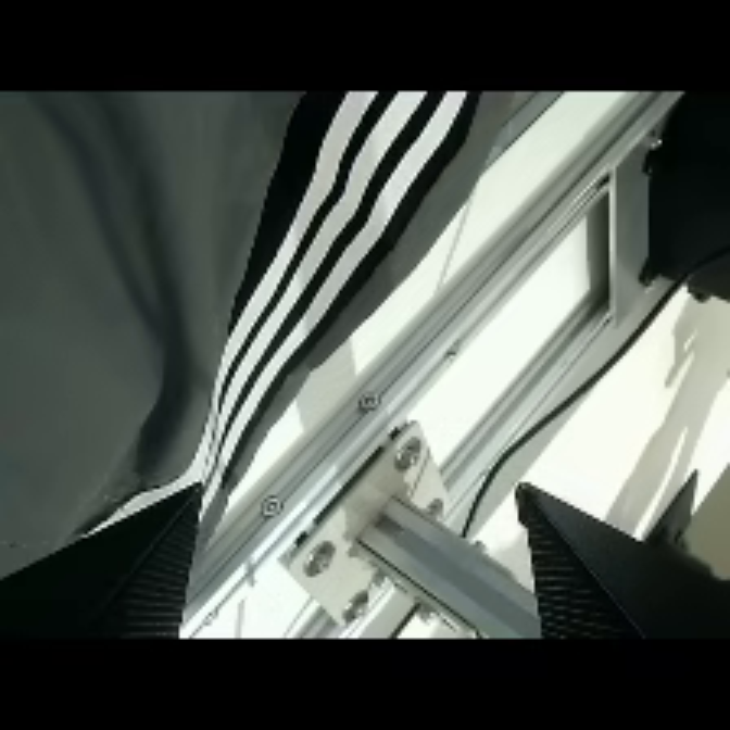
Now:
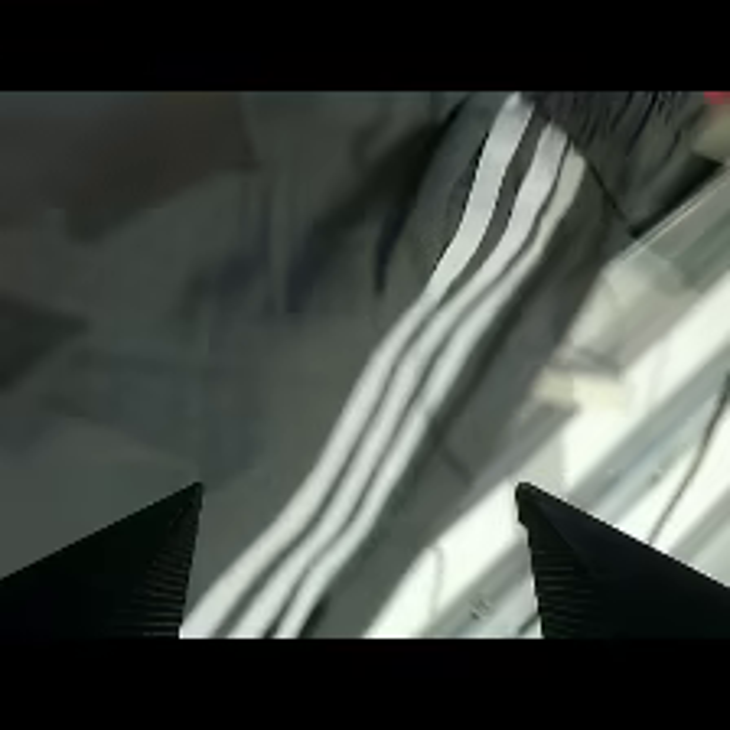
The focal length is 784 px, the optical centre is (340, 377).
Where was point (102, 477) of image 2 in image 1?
out of view
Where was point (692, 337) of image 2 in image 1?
[480, 207]
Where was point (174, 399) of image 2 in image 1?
out of view
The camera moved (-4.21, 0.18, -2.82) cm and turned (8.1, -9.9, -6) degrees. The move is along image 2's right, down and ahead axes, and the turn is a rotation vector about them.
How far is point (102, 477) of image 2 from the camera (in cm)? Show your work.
Match in image 1: out of view, so can't triangulate
Estimated depth ≈ 24.6 cm
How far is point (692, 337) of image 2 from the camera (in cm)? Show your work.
Match in image 1: (480, 207)
Lens distortion: small
Corrected for the turn = (480, 207) rotated by (-8.1, 9.9, 6) degrees = (633, 338)
Parallax in x = 633 - 692 = -59 px
Pixels from centre = 633 - 340 = 293 px
Depth = (focal length × move right - pixels from centre × move ahead) / parallax = (784 × (-4.21) - 293 × (-2.82)) / (-59) = (-3300.64 - (-826.26)) / (-59) = -2474.38 / (-59) = 41.9 cm
